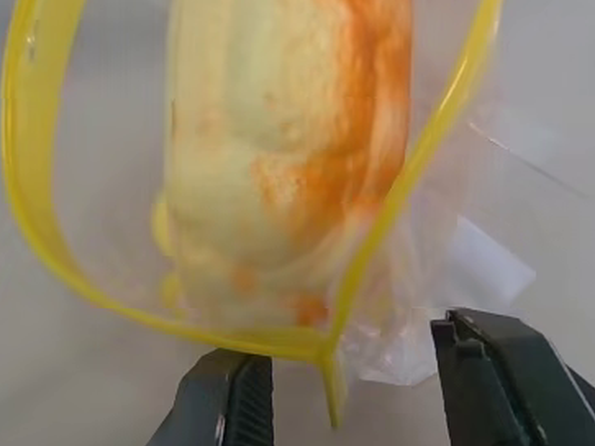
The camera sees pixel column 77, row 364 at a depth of 0.134 m.
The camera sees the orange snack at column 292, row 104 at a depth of 0.073 m.
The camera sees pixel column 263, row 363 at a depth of 0.088 m.
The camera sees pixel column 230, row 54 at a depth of 0.074 m.
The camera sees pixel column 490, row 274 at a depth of 0.182 m.
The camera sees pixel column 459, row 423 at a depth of 0.080 m.
